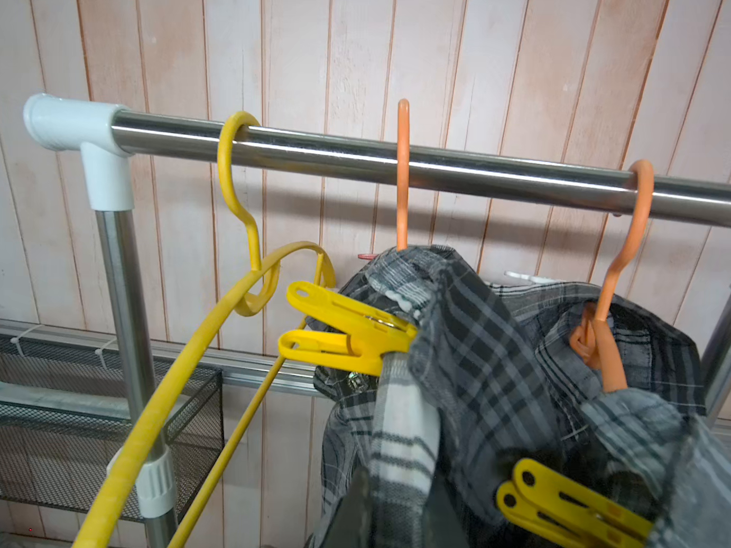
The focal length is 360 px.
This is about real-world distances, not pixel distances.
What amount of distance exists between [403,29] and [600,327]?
0.36 meters

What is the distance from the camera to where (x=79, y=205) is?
51.2cm

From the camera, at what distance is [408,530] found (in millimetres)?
68

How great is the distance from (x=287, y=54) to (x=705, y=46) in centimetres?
45.3

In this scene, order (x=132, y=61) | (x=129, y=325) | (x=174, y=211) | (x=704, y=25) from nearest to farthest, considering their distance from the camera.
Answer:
1. (x=129, y=325)
2. (x=704, y=25)
3. (x=132, y=61)
4. (x=174, y=211)

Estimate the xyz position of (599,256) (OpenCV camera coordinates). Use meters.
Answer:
(0.295, -0.021, 0.421)

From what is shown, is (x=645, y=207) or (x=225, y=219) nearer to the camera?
(x=645, y=207)

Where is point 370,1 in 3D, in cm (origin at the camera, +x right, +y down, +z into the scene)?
(0.8, -28.0, 40.0)

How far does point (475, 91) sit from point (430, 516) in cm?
42.9

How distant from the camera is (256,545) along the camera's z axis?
638 millimetres

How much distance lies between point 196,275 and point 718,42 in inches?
26.70

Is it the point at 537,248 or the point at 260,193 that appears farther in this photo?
the point at 260,193

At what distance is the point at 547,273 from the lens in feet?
1.44

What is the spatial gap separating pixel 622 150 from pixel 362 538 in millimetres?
475

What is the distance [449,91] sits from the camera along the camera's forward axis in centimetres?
40.9

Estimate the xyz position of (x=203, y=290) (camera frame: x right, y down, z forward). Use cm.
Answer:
(-23.0, 2.3, 53.8)

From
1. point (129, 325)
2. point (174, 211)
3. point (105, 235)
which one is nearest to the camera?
point (105, 235)

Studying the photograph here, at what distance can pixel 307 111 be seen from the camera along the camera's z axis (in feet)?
1.46

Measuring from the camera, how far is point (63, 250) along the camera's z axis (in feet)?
1.74

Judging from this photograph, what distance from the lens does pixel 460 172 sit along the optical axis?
188mm

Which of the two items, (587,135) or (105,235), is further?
(587,135)

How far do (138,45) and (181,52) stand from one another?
50 millimetres

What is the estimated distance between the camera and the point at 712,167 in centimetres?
37.1
